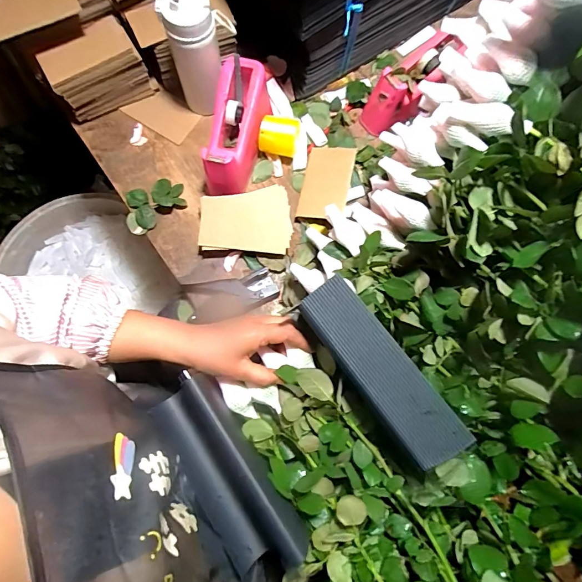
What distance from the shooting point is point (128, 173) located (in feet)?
2.12

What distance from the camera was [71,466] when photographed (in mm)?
254

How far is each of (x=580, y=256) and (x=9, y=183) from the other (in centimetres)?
161.7

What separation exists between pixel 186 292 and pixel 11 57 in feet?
3.38

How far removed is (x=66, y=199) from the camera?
110.8 centimetres

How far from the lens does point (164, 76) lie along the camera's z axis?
2.192 feet

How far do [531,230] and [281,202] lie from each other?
0.35 meters

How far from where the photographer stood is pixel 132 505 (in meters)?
0.29

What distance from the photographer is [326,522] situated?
433 millimetres

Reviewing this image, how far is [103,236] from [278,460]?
97.9 centimetres

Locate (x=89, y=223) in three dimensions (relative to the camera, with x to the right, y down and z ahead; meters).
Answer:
(-0.644, -0.218, 1.160)

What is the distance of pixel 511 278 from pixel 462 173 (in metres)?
0.14

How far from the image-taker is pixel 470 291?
1.470 ft

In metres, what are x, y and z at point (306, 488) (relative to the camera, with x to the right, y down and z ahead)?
(0.018, 0.227, 0.436)

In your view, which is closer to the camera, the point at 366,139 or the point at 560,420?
the point at 560,420

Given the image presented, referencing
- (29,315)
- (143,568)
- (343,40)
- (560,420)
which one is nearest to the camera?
(143,568)

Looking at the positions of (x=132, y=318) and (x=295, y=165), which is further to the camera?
(x=295, y=165)

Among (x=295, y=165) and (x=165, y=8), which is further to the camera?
(x=295, y=165)

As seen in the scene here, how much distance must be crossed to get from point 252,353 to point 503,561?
0.39 m

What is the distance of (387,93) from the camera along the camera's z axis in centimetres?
58.4

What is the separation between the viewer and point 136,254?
1.11 metres

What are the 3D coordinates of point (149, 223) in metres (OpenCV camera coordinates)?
(-0.239, -0.115, 0.616)

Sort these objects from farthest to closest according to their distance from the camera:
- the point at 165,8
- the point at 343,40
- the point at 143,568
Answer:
the point at 343,40, the point at 165,8, the point at 143,568
